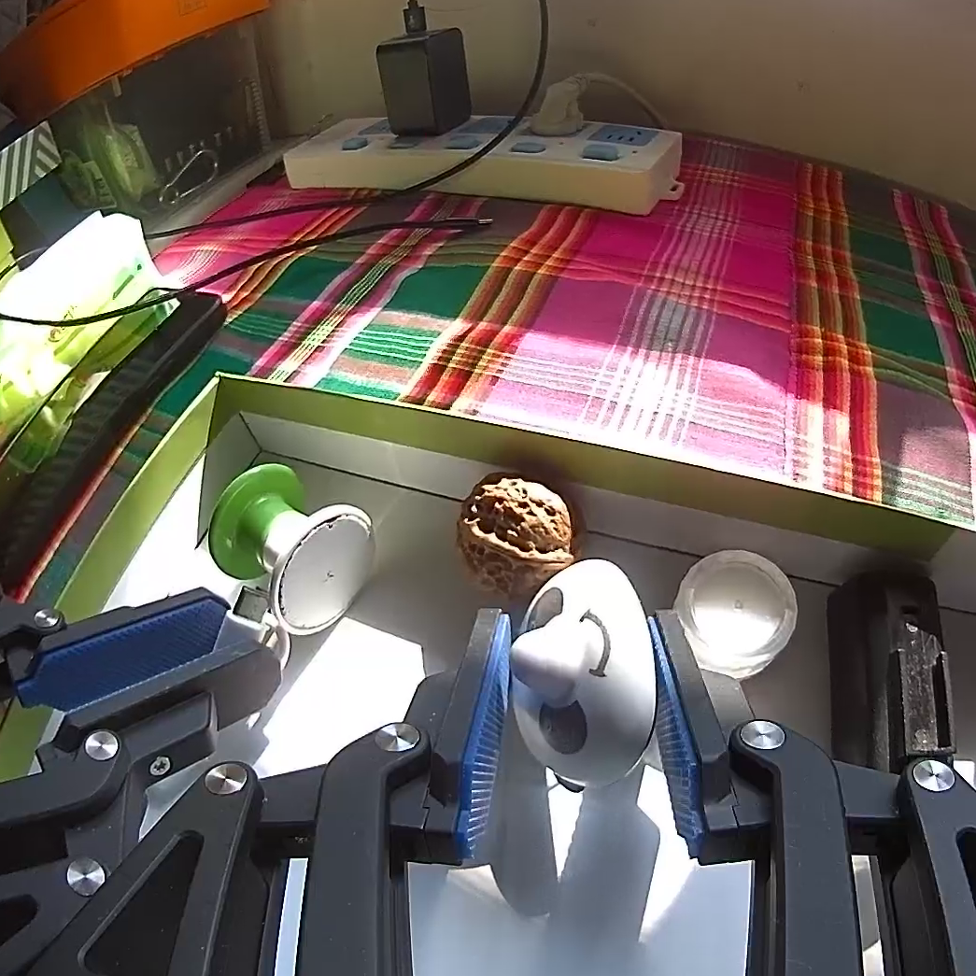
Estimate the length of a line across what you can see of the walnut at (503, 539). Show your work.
True size ~ 2.7 cm
Opposite edges: (467, 568), (559, 496)
Size in pixels = sqrt((559 - 467)**2 + (568 - 496)**2) = 117 px
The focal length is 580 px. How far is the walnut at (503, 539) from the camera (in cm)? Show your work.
Depth = focal length * true size / size in pixels = 580 * 2.7 / 117 = 13.4 cm
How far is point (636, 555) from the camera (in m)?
0.145
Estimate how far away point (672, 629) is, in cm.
10.4
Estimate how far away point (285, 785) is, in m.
0.068
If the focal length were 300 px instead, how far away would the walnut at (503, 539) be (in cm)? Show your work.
Depth = focal length * true size / size in pixels = 300 * 2.7 / 117 = 6.9 cm
